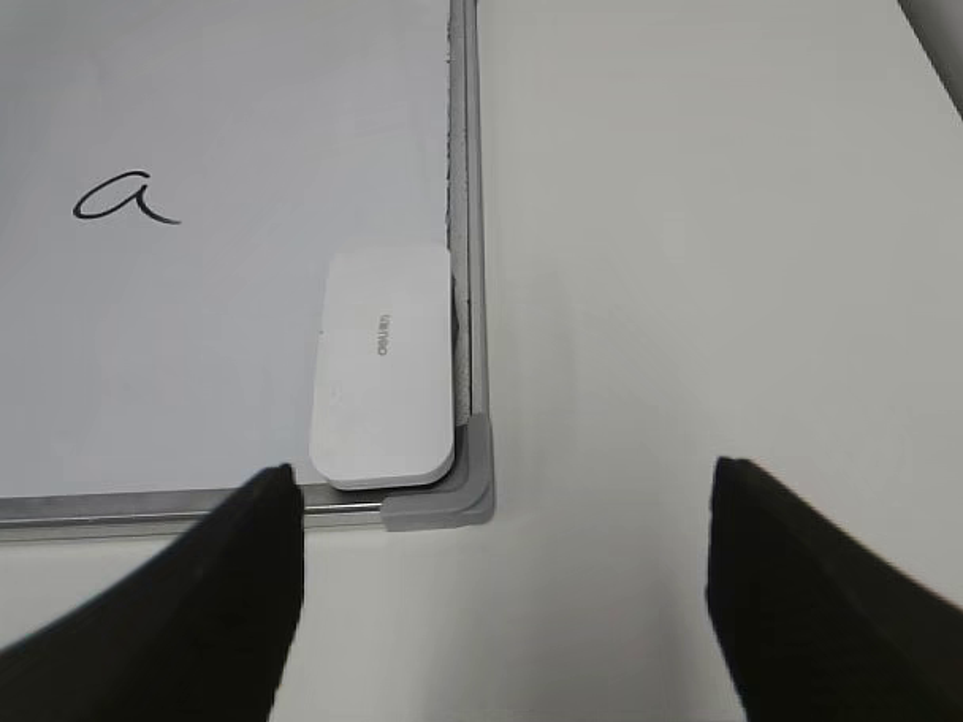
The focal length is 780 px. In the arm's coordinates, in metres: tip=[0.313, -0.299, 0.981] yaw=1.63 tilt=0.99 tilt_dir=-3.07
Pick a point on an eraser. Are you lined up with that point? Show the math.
Eraser: at (385, 363)
Spot straight below the gripper: (503, 708)
Error right in the picture: about -0.052 m
Error up in the picture: about 0.141 m
Picture right, in the arm's axes = (cos(yaw), sin(yaw)) = (cos(1.63), sin(1.63)) = (-0.059, 0.998)
Picture up, in the arm's axes = (-sin(yaw), cos(yaw)) = (-0.998, -0.059)
Move = error right * picture right + error up * picture up = -0.052 * (-0.059, 0.998) + 0.141 * (-0.998, -0.059) = (-0.138, -0.060) m
New position = tip + move = (0.313, -0.299) + (-0.138, -0.060) = (0.175, -0.359) m
Distance to move = sqrt((-0.138)^2 + (-0.060)^2) = 0.150 m
Lined up (within 0.02 m)? 0.150 >= 0.02, so no
